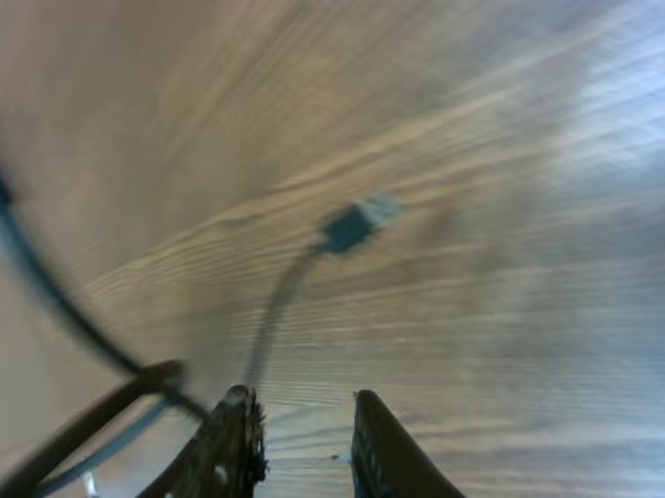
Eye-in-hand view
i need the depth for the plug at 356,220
The distance from the camera to the plug at 356,220 is 27.5 centimeters.
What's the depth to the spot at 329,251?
The spot at 329,251 lies at roughly 29.6 centimeters from the camera.
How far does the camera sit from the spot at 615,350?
Relative to the camera, the spot at 615,350 sits at a depth of 19.7 centimeters.
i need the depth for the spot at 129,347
The spot at 129,347 sits 56.1 centimeters from the camera.
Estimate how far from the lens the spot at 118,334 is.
The spot at 118,334 lies at roughly 57.6 centimeters from the camera.
